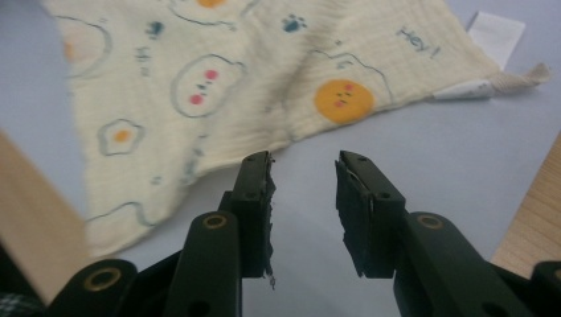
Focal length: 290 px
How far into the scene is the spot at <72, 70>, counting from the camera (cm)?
22.6
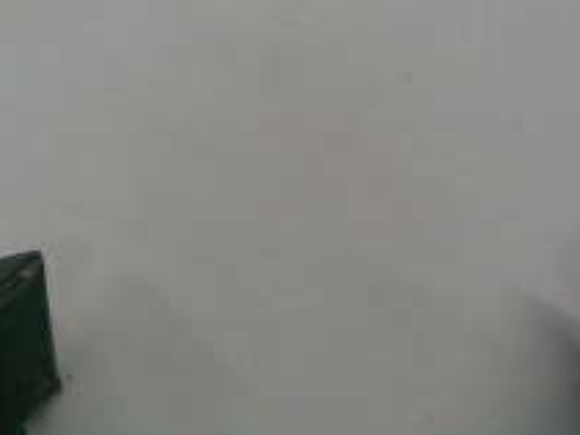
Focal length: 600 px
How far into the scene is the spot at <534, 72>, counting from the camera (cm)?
14.8
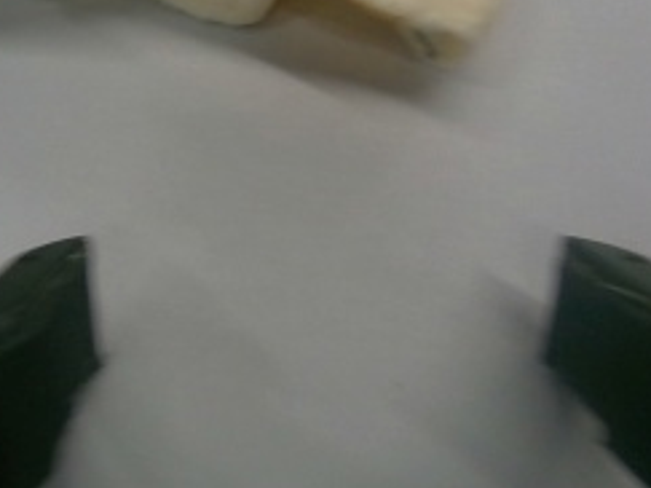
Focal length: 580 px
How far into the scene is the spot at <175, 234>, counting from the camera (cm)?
11.3
